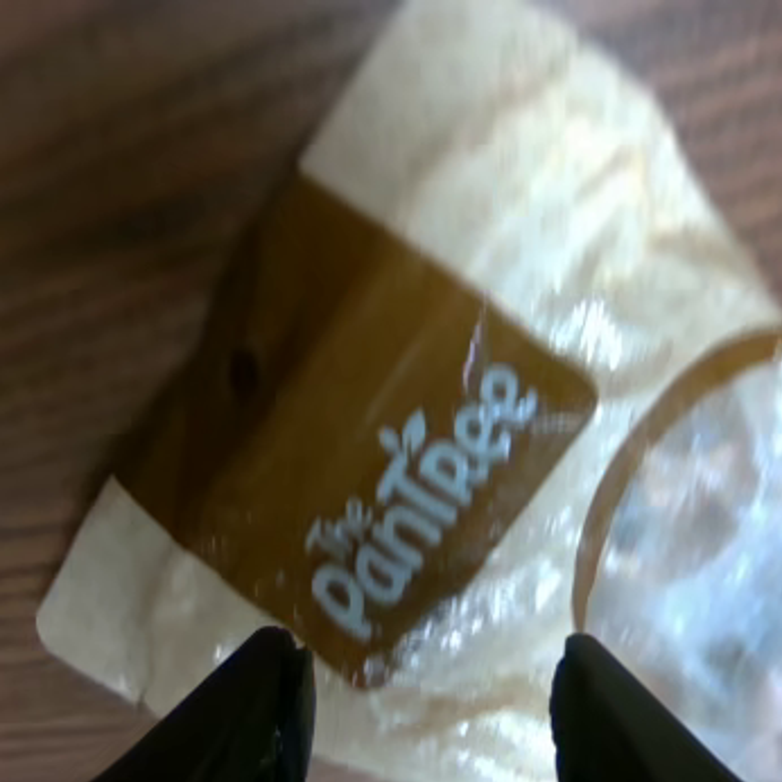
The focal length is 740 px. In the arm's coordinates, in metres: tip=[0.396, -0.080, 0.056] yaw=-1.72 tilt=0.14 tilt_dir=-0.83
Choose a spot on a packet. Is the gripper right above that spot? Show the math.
Packet: pixel (367, 371)
Going straight down, the gripper lands at: (391, 469)
Error right in the picture ~ -0.005 m
Error up in the picture ~ 0.028 m
Picture right, in the arm's axes = (cos(yaw), sin(yaw)) = (cos(-1.72), sin(-1.72)) = (-0.149, -0.989)
Picture up, in the arm's axes = (-sin(yaw), cos(yaw)) = (0.989, -0.149)
Move = error right * picture right + error up * picture up = -0.005 * (-0.149, -0.989) + 0.028 * (0.989, -0.149) = (0.028, 0.001) m
New position = tip + move = (0.396, -0.080) + (0.028, 0.001) = (0.424, -0.079) m
Distance to move = sqrt(0.028**2 + 0.001**2) = 0.028 m
Lined up (within 0.02 m)? 0.028 >= 0.02, so no
